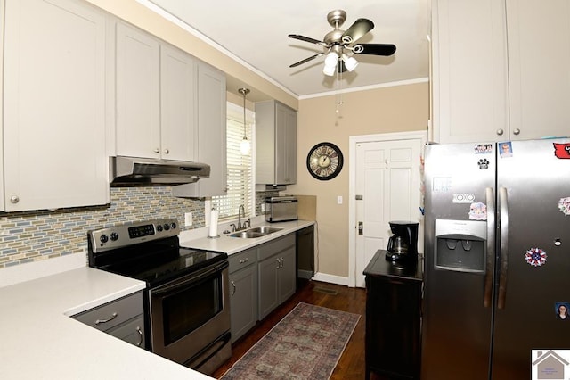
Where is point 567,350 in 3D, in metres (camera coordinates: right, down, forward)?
(1.52, 0.86, 1.57)

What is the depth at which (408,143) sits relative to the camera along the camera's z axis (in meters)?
3.72

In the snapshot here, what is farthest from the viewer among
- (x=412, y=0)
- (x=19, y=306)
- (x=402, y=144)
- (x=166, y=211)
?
(x=402, y=144)

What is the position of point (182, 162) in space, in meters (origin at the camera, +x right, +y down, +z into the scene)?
(-0.77, -0.20, 2.19)

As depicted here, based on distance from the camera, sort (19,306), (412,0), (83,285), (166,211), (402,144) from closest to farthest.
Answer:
(19,306)
(83,285)
(412,0)
(166,211)
(402,144)

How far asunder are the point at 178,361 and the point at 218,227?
1486mm

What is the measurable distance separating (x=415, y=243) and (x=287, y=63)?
89.2 inches

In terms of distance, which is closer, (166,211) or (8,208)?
(8,208)

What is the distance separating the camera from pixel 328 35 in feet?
6.84

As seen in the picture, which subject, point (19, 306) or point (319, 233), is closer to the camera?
point (19, 306)

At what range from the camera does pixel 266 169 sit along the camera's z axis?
3.85m

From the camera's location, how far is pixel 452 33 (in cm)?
190

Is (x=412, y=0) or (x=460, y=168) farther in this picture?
(x=412, y=0)

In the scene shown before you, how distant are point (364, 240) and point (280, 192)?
1432 millimetres

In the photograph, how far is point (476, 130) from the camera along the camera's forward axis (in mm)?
1854

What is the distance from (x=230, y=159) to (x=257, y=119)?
73 cm

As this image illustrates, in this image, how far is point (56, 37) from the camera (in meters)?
1.55

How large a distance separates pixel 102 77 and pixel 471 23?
7.64 feet

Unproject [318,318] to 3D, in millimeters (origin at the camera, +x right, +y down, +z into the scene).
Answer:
(361, 1380, 3148)

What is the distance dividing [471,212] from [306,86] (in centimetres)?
283

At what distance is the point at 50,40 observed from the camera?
5.00 feet

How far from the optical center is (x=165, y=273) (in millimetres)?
1845

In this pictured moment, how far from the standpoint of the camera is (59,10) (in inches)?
61.7
